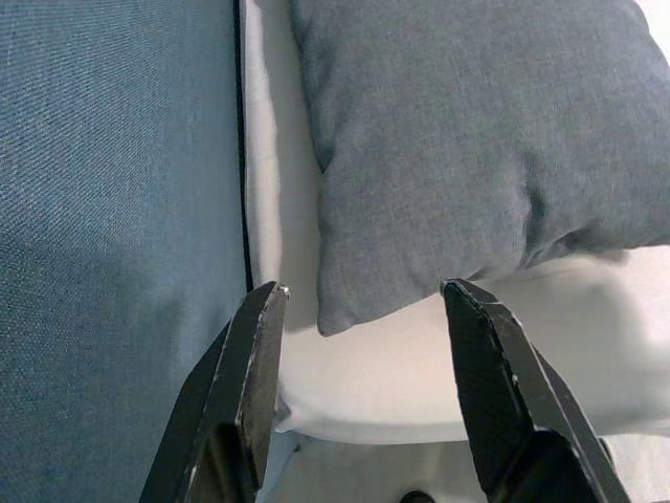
Could you estimate how far the point at (x=52, y=228) is from the camera? Answer in a sentence. I'd say 141 millimeters.
What's the camera's distance to the point at (x=385, y=335)? Answer in a sentence. Its depth is about 329 millimeters.
depth of the point at (x=225, y=183)
Answer in a sentence. The depth is 348 millimeters.
The point at (x=91, y=74) farther than the point at (x=227, y=418) by? Answer in a sentence. It's 105 millimeters farther away.
Estimate depth: the point at (x=215, y=154). Tell me briefly. Roughly 330 millimeters from the viewpoint.
Work out how far the point at (x=369, y=370) is from the camera's viewpoint. Answer in a sentence. The camera is 327 millimeters from the point at (x=369, y=370).
